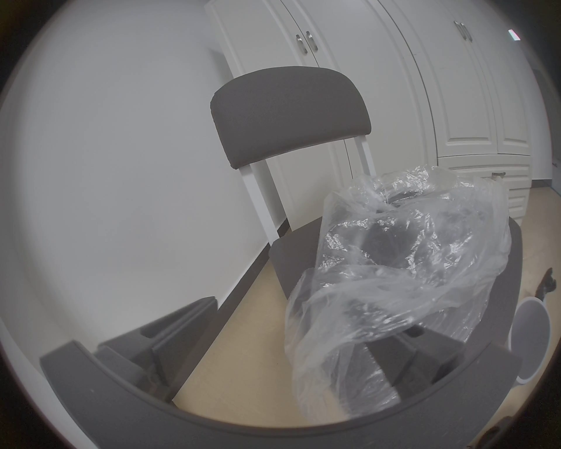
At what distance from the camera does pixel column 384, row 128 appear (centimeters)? 46.8
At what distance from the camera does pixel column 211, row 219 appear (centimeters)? 68.9
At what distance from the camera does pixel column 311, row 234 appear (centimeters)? 29.4
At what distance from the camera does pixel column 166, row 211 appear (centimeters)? 50.8
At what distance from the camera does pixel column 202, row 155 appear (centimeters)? 66.7
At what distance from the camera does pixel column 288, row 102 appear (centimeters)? 26.0
